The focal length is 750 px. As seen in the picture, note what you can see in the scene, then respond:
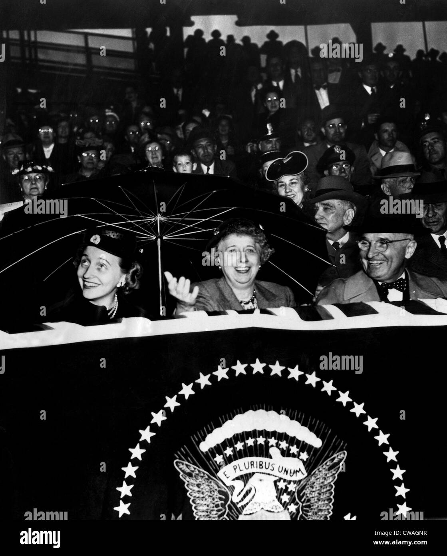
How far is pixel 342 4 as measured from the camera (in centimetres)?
699

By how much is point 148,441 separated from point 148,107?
4.18 m

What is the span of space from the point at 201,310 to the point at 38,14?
13.2ft

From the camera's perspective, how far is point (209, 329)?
11.9ft

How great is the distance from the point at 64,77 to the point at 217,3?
1.62m

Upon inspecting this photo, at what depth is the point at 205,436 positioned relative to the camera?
11.6 feet

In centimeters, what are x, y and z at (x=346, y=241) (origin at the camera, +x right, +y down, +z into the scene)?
(88, -26, 535)

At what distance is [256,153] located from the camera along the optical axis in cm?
638

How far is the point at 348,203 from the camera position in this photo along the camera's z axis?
5.52 meters

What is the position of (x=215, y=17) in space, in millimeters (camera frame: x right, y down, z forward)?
(-77, -2515, 7230)

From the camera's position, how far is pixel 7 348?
3514mm

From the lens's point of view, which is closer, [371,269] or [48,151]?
[371,269]

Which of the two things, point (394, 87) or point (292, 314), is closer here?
point (292, 314)

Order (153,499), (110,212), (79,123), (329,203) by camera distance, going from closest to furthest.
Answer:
(153,499)
(110,212)
(329,203)
(79,123)

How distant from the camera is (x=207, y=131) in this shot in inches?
259

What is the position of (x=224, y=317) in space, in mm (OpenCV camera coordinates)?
(4, 194, 3643)

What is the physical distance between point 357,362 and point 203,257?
130cm

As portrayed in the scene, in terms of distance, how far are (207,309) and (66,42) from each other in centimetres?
381

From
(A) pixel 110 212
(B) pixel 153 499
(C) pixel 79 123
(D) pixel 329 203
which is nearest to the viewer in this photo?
(B) pixel 153 499

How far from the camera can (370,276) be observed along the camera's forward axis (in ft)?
15.4

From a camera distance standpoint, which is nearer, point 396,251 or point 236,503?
point 236,503

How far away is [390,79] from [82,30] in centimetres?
298

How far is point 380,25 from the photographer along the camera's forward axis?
23.4ft
